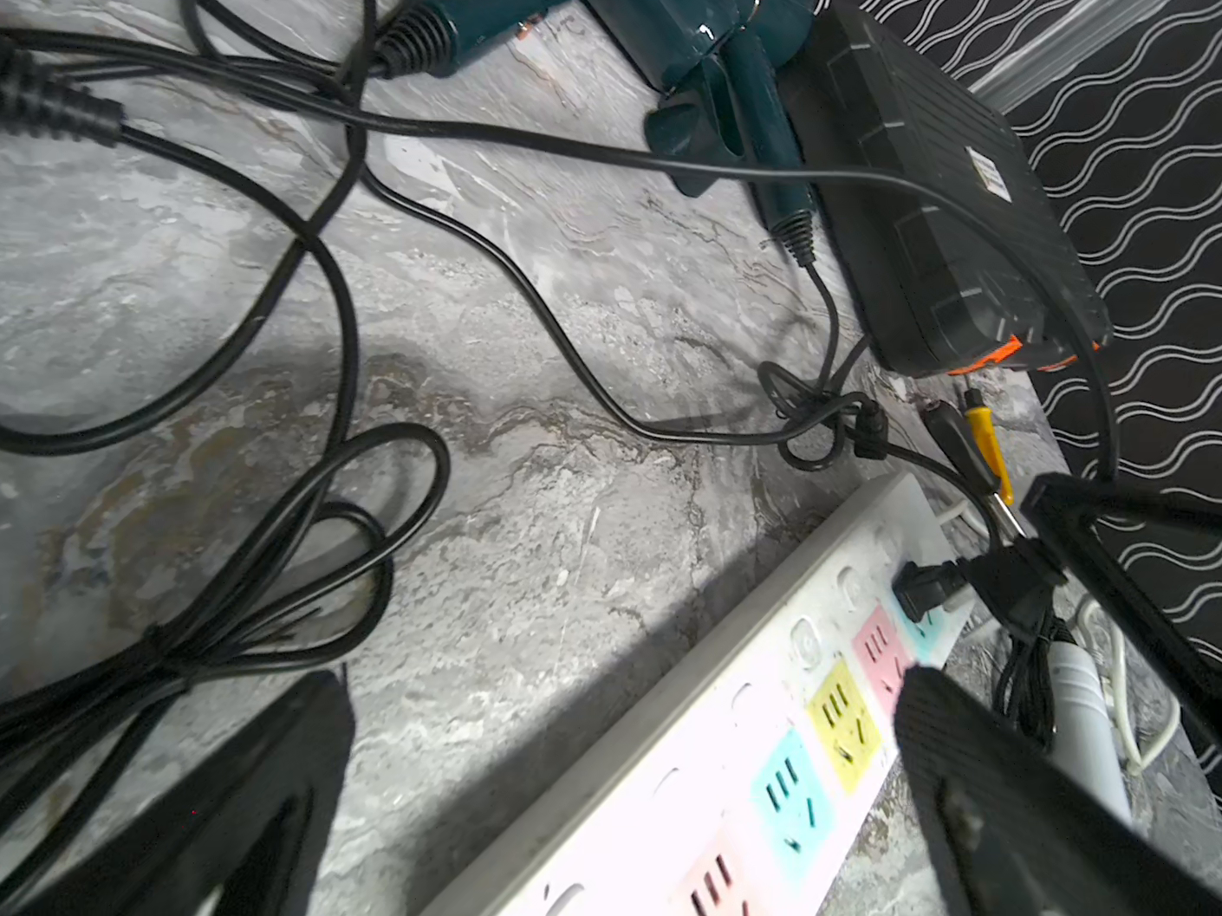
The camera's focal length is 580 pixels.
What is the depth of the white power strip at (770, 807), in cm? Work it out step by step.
Real size ≈ 8.4 cm
Edge pixels: (654, 688), (835, 874)
Apparent size = sqrt((835 - 654)^2 + (874 - 688)^2) = 260 px
Distance from the camera = focal length * real size / apparent size = 580 * 8.4 / 260 = 18.7 cm
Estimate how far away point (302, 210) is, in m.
0.202
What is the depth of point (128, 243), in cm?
16.7
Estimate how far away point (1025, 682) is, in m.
0.358
